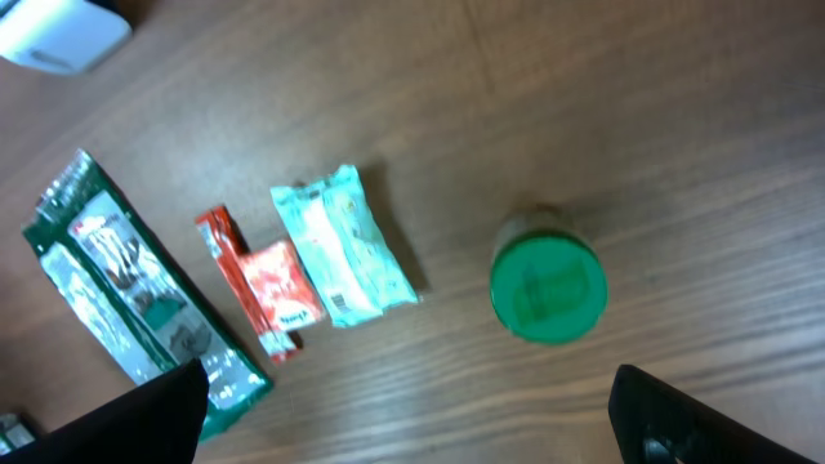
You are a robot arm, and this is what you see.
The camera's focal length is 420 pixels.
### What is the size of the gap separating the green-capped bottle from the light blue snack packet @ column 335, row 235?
Approximately 7cm.

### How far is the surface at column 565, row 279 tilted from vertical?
Approximately 88 deg.

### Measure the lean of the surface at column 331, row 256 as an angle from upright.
Approximately 79 deg.

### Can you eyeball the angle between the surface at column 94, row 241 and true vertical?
Approximately 83 deg.

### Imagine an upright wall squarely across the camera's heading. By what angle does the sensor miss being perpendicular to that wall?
Approximately 20 deg.

